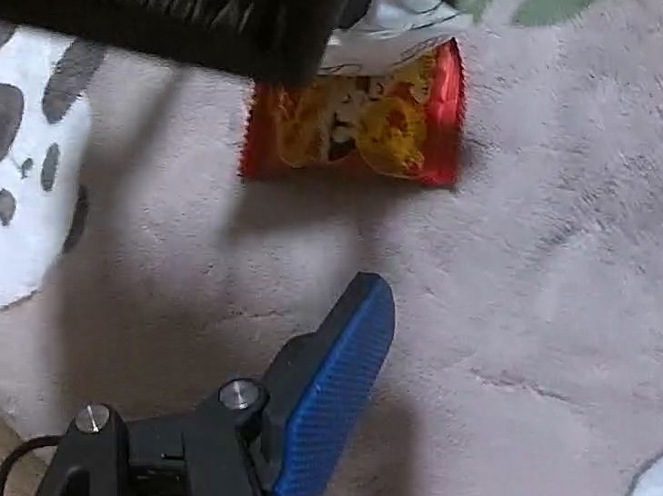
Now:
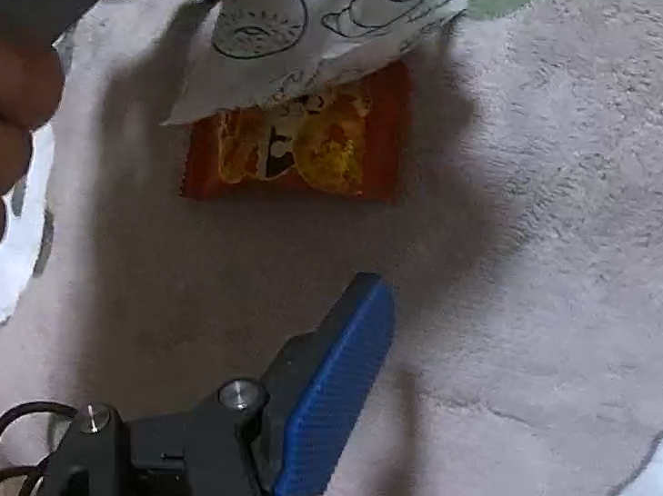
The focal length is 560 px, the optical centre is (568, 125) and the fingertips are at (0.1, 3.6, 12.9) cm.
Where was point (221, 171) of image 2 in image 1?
[281, 153]
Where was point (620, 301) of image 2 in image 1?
[656, 290]
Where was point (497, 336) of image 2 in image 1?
[543, 319]
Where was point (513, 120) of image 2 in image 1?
[563, 121]
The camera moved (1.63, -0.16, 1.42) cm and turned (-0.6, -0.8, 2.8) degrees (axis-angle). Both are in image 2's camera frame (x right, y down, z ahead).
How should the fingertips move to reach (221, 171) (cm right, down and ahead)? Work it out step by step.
Match in image 1: (281, 153)
Lens distortion: too large to triangulate
Depth ≈ 14.9 cm
Right of the camera ≈ -10.7 cm
Down from the camera ≈ 1.4 cm
Offset = (right, down, depth) - fingertips = (-10.7, 1.4, 14.9) - (0.1, 3.6, 12.9) = (-10.8, -2.2, 2.0) cm
Between the fingers? no
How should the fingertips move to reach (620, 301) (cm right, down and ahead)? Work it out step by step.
Match in image 1: (656, 290)
Lens distortion: small
Corrected for the turn = (656, 290) rotated by (0.6, 0.8, -2.8) degrees = (672, 279)
Shift in x = 672 - 620 = 52 px
Pixels from centre = 672 - 568 = 104 px
Depth = (focal length · move right - pixels from centre · move ahead) / shift = (560 · 1.63 - 104 · 1.42) / 52 = (912.8 - 147.68) / 52 = 765.12 / 52 = 14.7 cm
Right of the camera ≈ 1.4 cm
Down from the camera ≈ 4.8 cm
Offset = (right, down, depth) - fingertips = (1.4, 4.8, 14.7) - (0.1, 3.6, 12.9) = (1.3, 1.2, 1.8) cm
Between the fingers? maybe
